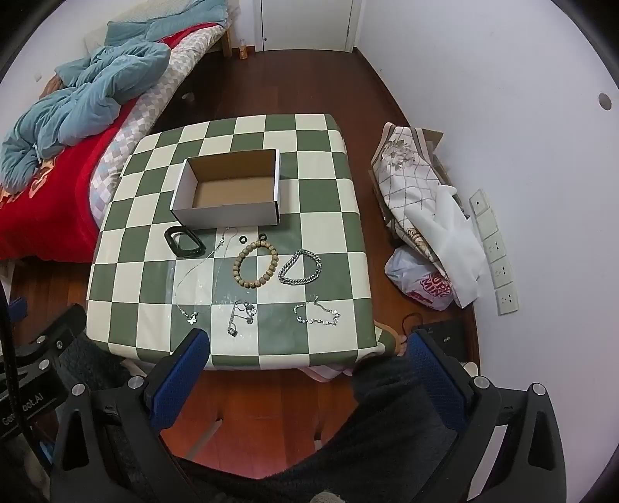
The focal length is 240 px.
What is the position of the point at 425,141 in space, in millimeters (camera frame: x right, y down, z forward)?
(460, -476, 763)

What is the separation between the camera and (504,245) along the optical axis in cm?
58.5

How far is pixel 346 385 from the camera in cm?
72.7

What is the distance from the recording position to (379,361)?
43.2cm

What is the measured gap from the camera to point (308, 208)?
434 mm

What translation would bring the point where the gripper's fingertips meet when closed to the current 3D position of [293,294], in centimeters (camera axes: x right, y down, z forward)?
(-2.3, 1.3, 24.9)

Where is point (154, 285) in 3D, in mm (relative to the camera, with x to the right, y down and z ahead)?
(-278, 40, 367)

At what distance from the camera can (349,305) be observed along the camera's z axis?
0.376 meters

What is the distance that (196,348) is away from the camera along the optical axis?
0.092 metres

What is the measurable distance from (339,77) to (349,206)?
1.629 m

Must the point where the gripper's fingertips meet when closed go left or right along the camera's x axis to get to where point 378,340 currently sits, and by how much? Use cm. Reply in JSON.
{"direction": "right", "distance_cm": 12.8}

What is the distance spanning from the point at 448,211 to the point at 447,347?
504 mm

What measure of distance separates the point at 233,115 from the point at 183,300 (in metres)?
1.261

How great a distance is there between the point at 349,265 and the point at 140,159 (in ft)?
1.934

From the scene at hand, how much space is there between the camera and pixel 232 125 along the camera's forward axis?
20.23 inches

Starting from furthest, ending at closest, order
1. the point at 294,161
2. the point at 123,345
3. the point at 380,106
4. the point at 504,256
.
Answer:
1. the point at 380,106
2. the point at 504,256
3. the point at 294,161
4. the point at 123,345

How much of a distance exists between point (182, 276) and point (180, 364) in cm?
34.4

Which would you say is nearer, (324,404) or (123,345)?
(123,345)

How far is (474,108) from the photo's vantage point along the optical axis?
58.1cm

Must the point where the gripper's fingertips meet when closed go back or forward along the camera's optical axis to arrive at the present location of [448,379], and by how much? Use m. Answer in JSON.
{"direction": "back", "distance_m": 0.062}

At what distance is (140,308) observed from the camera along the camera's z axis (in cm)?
35.0

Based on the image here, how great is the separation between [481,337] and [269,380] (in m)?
0.789

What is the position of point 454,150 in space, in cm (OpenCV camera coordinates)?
(61.3, -47.0, 77.6)

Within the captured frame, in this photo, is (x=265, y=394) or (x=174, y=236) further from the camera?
(x=265, y=394)

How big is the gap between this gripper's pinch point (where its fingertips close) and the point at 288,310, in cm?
24.4

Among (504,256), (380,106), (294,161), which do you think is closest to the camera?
(294,161)

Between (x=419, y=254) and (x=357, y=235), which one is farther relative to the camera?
(x=419, y=254)
